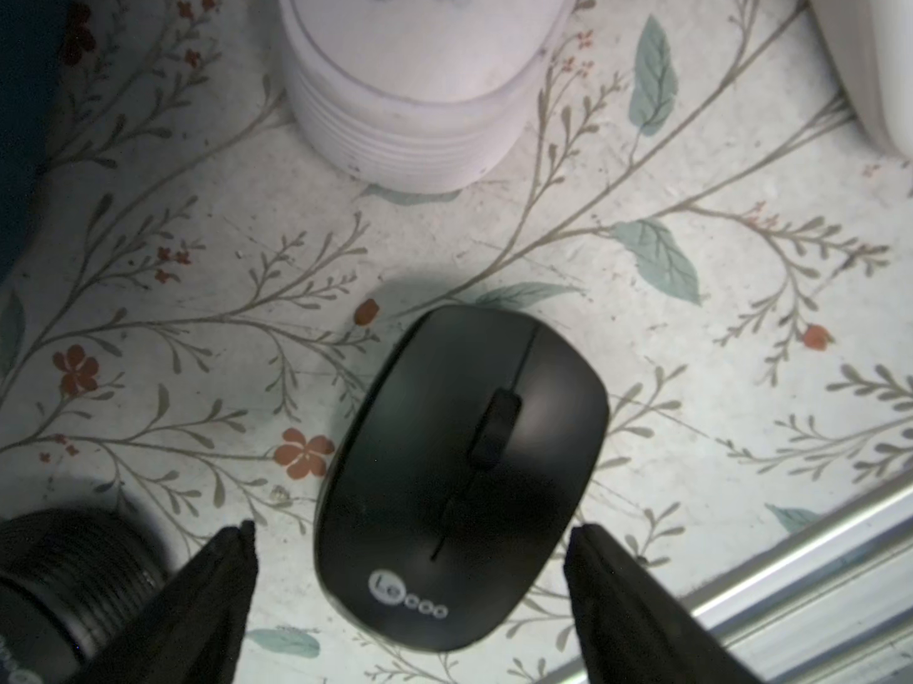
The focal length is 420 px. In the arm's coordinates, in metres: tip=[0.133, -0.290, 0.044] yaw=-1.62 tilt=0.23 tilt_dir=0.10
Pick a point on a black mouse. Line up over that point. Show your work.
Black mouse: pixel (462, 479)
Spot straight below the gripper: (404, 539)
Offset right in the image ≈ 0.013 m
Offset up in the image ≈ 0.015 m
Image right, in the arm's axes = (cos(yaw), sin(yaw)) = (cos(-1.62), sin(-1.62)) = (-0.049, -0.999)
Image up, in the arm's axes = (-sin(yaw), cos(yaw)) = (0.999, -0.049)
Move = offset right × image right + offset up × image up = 0.013 × (-0.049, -0.999) + 0.015 × (0.999, -0.049) = (0.014, -0.014) m
Target = tip + move = (0.133, -0.290) + (0.014, -0.014) = (0.147, -0.304) m
Length of the move = √(0.014² + (-0.014)²) = 0.01980 m
Already lined up (within 0.02 m)? 0.01980 < 0.02, so yes
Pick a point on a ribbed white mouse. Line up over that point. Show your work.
Ribbed white mouse: pixel (423, 31)
Spot straight below the gripper: (404, 539)
Offset right in the image ≈ 0.004 m
Offset up in the image ≈ 0.097 m
Image right, in the arm's axes = (cos(yaw), sin(yaw)) = (cos(-1.62), sin(-1.62)) = (-0.049, -0.999)
Image up, in the arm's axes = (-sin(yaw), cos(yaw)) = (0.999, -0.049)
Move = offset right × image right + offset up × image up = 0.004 × (-0.049, -0.999) + 0.097 × (0.999, -0.049) = (0.097, -0.009) m
Target = tip + move = (0.133, -0.290) + (0.097, -0.009) = (0.230, -0.299) m
Length of the move = √(0.097² + (-0.009)²) = 0.097 m
Already lined up (within 0.02 m)? 0.097 ≥ 0.02, so no
